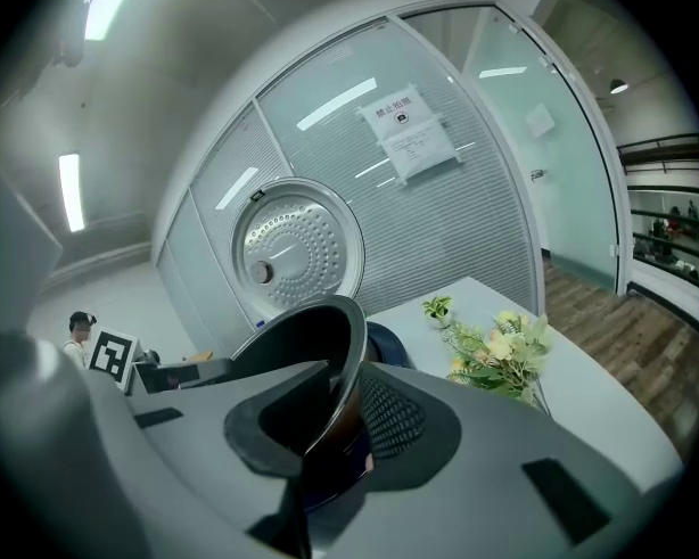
**Depth reading at the point at (345, 149)? Measure in centimeters.**
79.8 centimetres.

**Given the point at (376, 214) and the point at (288, 178), return the one farther from the camera.**
The point at (376, 214) is further away.

**From where this photo was taken, how far away is the point at (325, 233)? Measure in centimeters.**
Looks like 27.2 centimetres.

**What's the distance to the point at (499, 220) from the camera position? Measure in centimeters.**
Roughly 70.2 centimetres.

**Checking: how far is the point at (474, 198) from my camera right now? Measure in centimeters.**
It's 71.0 centimetres away.

**What's the distance to the point at (342, 173) from the camera position? Measure in centimeters.**
Depth: 84.8 centimetres.

**Please compute the straight-line distance between the point at (288, 178) and the point at (499, 220). Measure in centimeters.**
roughly 99.3 centimetres

